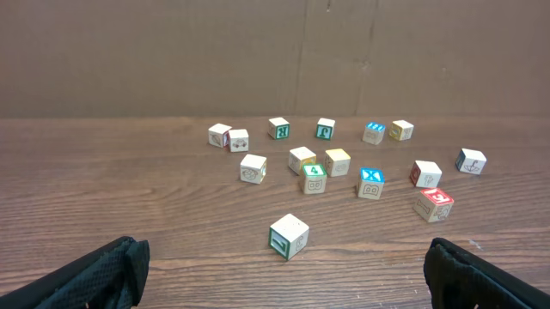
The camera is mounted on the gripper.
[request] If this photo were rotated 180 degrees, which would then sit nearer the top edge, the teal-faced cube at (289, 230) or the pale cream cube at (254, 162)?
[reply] the teal-faced cube
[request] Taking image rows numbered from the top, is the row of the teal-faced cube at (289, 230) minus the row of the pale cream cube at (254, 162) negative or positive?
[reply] positive
